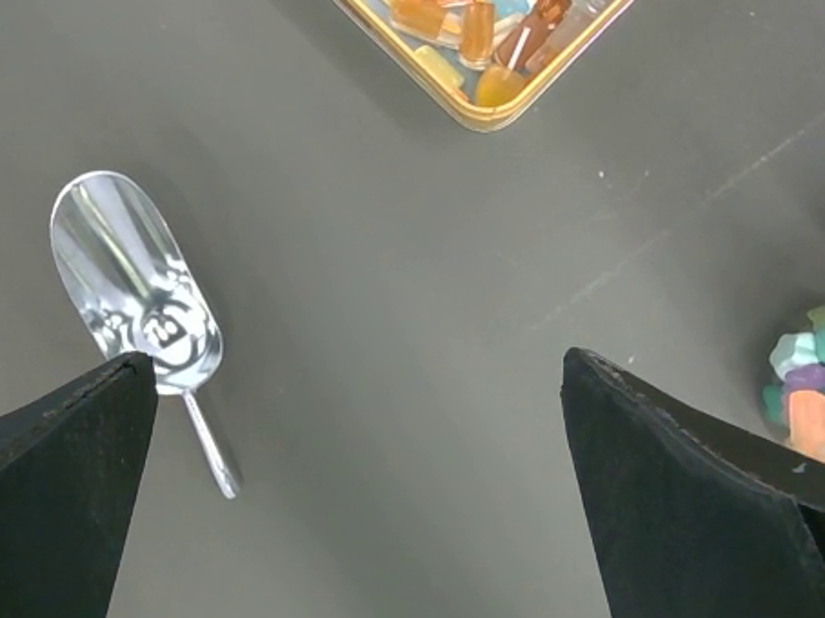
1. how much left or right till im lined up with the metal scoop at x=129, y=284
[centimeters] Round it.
11 to the left
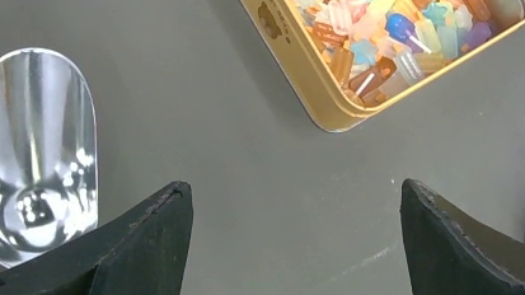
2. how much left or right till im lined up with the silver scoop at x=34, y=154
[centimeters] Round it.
14 to the left
